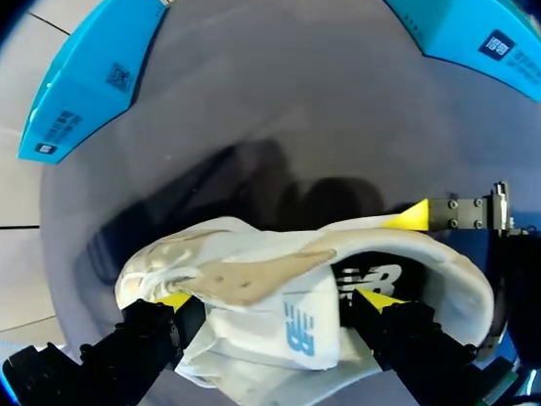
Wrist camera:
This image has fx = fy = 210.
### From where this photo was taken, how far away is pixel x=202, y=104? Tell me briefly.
In this image, the depth of pixel x=202, y=104 is roughly 20.5 cm.

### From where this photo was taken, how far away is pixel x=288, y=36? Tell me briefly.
In this image, the depth of pixel x=288, y=36 is roughly 19.0 cm.

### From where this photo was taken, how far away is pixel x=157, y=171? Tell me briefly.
In this image, the depth of pixel x=157, y=171 is roughly 21.2 cm.

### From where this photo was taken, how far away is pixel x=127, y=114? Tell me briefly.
In this image, the depth of pixel x=127, y=114 is roughly 23.6 cm.

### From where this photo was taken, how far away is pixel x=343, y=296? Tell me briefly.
In this image, the depth of pixel x=343, y=296 is roughly 12.7 cm.

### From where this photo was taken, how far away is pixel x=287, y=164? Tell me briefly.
In this image, the depth of pixel x=287, y=164 is roughly 18.1 cm.

